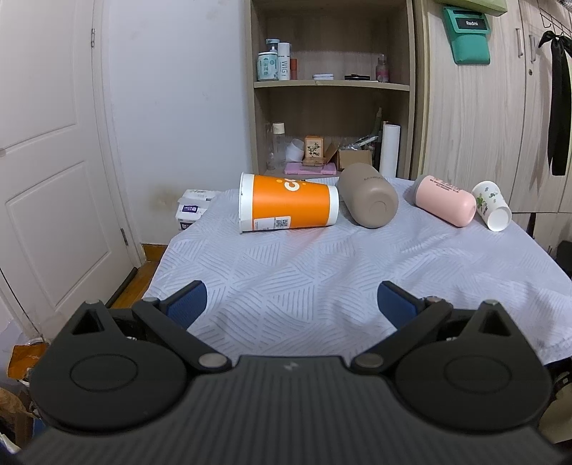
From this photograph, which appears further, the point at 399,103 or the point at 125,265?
the point at 125,265

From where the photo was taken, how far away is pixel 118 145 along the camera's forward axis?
1.165 m

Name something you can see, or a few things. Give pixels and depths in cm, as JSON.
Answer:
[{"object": "white cup", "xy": [492, 210], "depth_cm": 35.0}, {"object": "orange cup", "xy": [287, 202], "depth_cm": 35.1}, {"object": "pink cup", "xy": [445, 205], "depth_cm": 38.0}, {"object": "brown cup", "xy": [368, 199], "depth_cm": 35.5}]

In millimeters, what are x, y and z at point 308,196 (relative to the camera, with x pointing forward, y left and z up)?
(358, -25, 32)

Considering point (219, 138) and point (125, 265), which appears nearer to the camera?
point (219, 138)

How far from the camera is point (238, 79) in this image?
1.009m

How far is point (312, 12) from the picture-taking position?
2.449 ft

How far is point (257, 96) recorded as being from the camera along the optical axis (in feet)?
2.470

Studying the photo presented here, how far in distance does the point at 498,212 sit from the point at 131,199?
1.581 meters

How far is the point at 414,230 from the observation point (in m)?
0.372

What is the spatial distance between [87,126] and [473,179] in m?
1.583

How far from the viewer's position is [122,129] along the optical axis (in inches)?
44.24

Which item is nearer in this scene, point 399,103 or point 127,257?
point 399,103

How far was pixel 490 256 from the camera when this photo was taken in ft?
0.969

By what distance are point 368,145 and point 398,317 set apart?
2.960 ft

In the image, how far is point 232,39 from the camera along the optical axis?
92.2 cm

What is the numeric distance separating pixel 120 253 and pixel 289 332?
1.423 m

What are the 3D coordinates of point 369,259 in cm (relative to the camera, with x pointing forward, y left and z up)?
(30.8, -9.6, -4.6)
